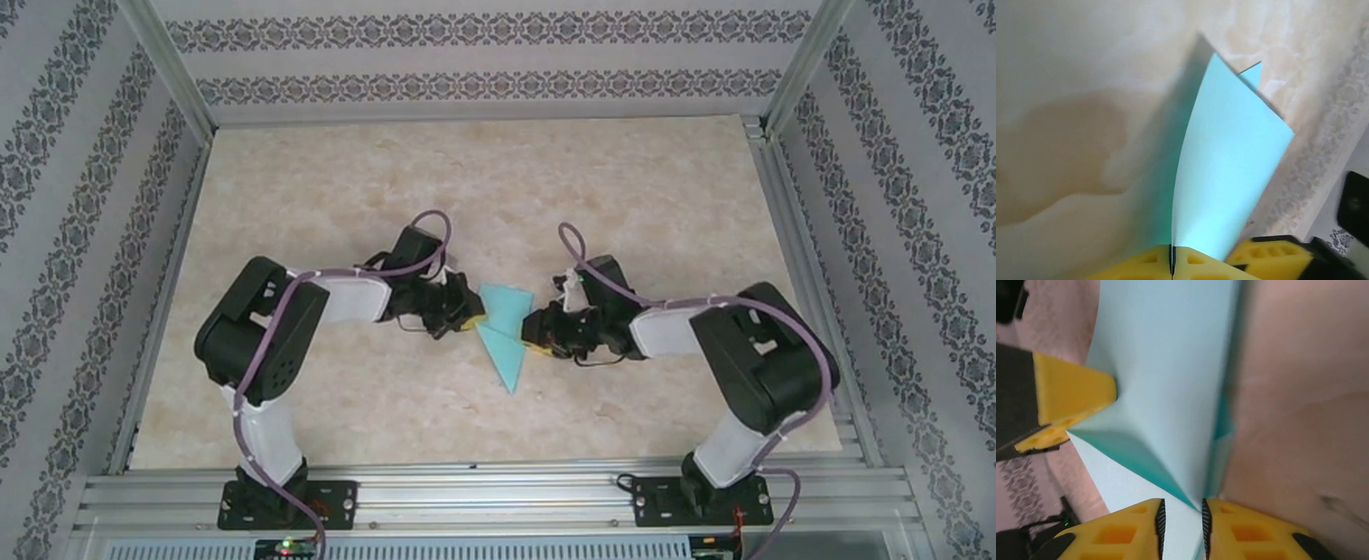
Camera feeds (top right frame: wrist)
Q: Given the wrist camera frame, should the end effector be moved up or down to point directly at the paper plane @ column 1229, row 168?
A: up
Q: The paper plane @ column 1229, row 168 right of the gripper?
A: yes
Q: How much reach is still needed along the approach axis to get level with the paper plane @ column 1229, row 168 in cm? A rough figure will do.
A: roughly 4 centimetres
